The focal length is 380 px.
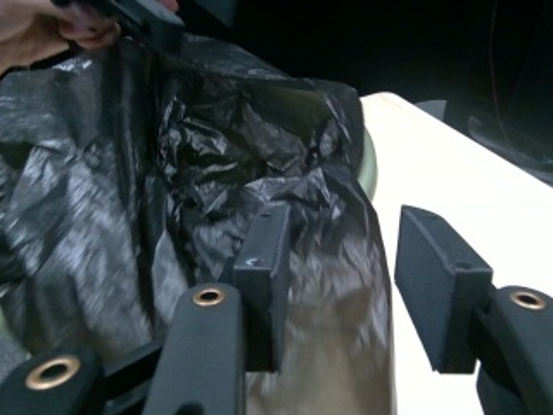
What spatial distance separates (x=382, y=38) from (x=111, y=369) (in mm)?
1496

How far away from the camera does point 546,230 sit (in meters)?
0.395

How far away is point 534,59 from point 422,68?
0.409m

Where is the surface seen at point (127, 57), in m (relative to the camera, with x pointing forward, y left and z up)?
(0.252, 0.097, 0.098)

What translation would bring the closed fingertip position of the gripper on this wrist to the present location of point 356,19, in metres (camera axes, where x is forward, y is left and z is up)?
(1.151, -0.258, 0.650)

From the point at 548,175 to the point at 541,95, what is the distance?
0.354m

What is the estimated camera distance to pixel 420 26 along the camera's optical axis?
138.3 centimetres

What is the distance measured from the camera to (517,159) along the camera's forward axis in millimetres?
1578

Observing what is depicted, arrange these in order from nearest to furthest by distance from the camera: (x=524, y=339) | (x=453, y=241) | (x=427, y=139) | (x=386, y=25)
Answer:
(x=524, y=339) < (x=453, y=241) < (x=427, y=139) < (x=386, y=25)

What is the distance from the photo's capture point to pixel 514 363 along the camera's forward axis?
0.054 metres

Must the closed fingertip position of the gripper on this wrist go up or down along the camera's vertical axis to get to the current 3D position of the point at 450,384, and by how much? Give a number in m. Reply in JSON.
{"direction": "down", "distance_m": 0.133}

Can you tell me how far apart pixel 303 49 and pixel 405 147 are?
83.3 centimetres

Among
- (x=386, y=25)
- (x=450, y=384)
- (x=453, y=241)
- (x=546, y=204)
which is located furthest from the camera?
(x=386, y=25)

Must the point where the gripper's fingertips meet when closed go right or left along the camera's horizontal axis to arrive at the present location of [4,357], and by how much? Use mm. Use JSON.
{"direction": "left", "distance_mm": 797}

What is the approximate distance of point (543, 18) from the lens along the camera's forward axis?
4.112 ft

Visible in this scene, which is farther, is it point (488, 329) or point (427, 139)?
point (427, 139)

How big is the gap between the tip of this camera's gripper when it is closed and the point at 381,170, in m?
0.425

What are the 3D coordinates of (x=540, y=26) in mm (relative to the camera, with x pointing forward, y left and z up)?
(1275, -951, 653)

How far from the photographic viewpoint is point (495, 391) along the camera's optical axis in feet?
0.201

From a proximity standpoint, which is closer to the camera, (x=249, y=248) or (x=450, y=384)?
(x=249, y=248)

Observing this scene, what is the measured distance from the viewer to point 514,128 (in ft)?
5.025

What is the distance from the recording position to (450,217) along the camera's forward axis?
429 millimetres

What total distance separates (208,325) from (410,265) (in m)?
0.052

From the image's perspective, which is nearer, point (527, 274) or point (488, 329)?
point (488, 329)

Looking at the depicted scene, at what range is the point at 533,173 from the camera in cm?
153.0

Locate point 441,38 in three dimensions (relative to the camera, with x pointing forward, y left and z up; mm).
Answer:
(1460, -666, 681)
